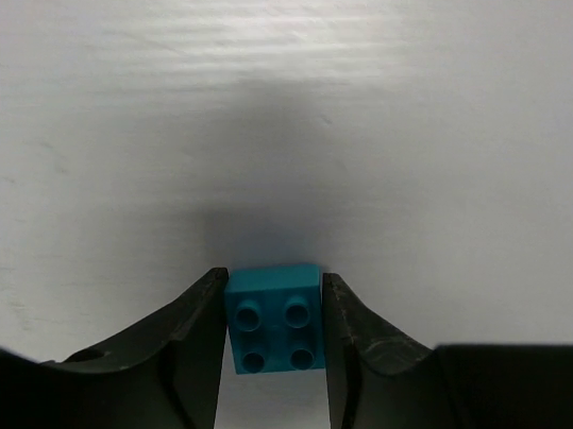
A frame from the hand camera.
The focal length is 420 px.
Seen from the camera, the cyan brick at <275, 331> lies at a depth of 0.136 m.
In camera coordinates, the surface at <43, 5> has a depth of 0.126 m.
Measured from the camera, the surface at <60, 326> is 0.152 m away.
